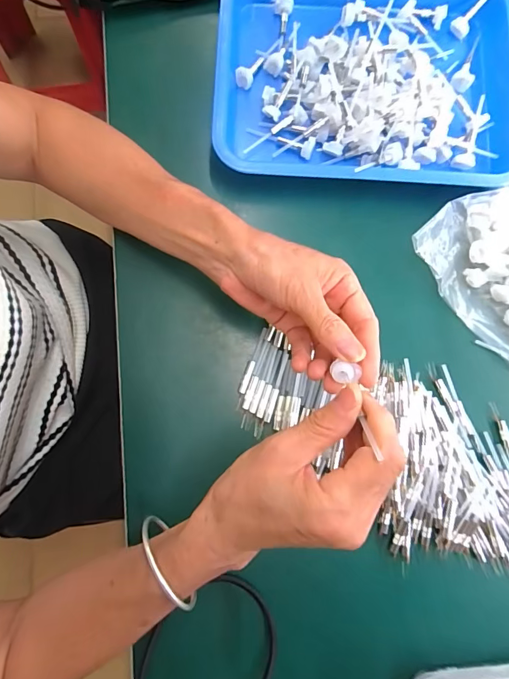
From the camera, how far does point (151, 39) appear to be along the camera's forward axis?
1.284 feet

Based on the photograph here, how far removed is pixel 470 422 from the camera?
35.8 centimetres

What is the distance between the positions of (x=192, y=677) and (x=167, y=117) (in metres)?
0.542

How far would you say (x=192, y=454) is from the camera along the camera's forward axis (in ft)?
1.086

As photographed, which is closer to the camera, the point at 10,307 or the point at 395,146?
the point at 10,307

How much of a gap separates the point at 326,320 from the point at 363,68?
0.264m

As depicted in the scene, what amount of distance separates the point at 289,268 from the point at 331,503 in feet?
0.468

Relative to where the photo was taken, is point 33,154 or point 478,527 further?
point 478,527

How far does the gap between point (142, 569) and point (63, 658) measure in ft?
0.307

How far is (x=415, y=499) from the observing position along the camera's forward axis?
336mm

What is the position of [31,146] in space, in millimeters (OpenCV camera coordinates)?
(-179, -154, 302)

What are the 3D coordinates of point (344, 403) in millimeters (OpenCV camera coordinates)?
(49, 36, 231)

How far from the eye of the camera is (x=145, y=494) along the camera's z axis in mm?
318

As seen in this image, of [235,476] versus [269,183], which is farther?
[269,183]

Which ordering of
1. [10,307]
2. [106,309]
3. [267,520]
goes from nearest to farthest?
[267,520] < [10,307] < [106,309]

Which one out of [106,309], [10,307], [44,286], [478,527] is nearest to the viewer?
[10,307]

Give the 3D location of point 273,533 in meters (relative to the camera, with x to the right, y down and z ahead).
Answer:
(0.009, 0.105, 0.222)

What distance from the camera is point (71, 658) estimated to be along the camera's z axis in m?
0.276

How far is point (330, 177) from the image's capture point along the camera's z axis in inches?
13.99

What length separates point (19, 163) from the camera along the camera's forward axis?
1.005ft

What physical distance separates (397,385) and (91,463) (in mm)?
329

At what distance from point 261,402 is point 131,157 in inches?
8.72

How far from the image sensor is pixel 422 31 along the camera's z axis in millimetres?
414
